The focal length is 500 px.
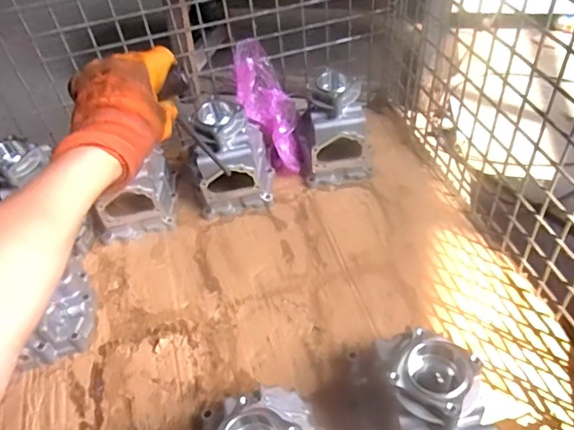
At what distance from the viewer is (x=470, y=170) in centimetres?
99.3

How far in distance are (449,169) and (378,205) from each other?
0.166 meters

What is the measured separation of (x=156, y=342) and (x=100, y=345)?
0.101 meters

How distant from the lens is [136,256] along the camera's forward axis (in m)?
1.029

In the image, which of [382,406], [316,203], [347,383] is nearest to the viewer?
[382,406]

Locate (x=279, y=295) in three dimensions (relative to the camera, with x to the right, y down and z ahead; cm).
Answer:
(-1.4, 15.0, 94.0)

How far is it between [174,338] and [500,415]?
539 millimetres

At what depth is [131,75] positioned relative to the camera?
43.4 cm

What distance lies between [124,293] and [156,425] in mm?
276

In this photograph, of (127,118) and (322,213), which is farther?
(322,213)

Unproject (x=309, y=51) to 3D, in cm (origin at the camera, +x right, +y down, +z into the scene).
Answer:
(5.1, -37.2, 114.8)

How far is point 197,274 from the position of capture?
98.6 cm

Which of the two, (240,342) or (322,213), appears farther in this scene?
(322,213)

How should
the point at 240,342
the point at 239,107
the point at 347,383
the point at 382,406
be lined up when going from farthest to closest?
the point at 239,107
the point at 240,342
the point at 347,383
the point at 382,406

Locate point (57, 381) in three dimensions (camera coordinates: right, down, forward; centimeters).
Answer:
(-38.8, 28.1, 85.2)

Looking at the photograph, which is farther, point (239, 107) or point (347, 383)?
point (239, 107)

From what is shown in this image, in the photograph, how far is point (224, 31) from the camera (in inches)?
42.06

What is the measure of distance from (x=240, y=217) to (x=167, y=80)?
24.52 inches

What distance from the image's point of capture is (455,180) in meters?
1.054

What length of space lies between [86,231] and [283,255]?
425 millimetres

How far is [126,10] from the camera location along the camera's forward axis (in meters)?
0.992

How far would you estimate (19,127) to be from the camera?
1072 mm

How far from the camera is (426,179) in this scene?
1.083 meters
